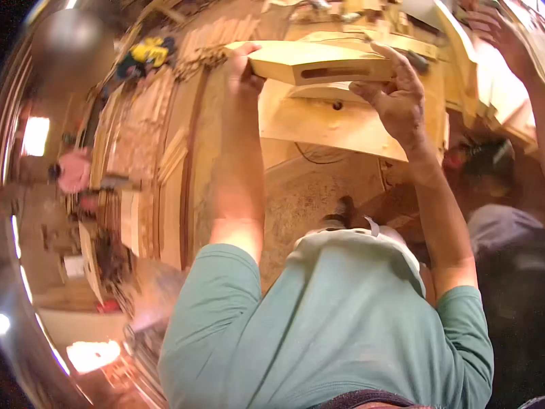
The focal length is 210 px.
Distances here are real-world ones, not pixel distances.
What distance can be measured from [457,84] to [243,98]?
0.644 metres

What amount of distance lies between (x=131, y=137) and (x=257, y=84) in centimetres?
208.8

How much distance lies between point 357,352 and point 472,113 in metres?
0.708

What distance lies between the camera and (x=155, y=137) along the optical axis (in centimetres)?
199.3

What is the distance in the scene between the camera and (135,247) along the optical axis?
6.342 ft

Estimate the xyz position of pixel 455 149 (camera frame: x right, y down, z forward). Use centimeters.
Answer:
(91.5, -28.9, 73.1)

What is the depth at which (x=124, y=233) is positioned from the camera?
2.127 meters

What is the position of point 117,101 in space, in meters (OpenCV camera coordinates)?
(-2.173, -1.385, 2.016)

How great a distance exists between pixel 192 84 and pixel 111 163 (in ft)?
3.951

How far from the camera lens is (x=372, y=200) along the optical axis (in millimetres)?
1275

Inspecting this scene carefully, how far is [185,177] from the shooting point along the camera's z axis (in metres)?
1.894

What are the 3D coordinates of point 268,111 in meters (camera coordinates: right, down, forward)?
(-0.018, -0.330, 0.694)

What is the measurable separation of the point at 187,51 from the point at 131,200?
6.009 feet

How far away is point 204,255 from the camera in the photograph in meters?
0.262

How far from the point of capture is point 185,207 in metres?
1.847

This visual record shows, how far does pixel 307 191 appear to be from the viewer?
1433mm

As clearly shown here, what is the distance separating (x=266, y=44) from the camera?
307mm
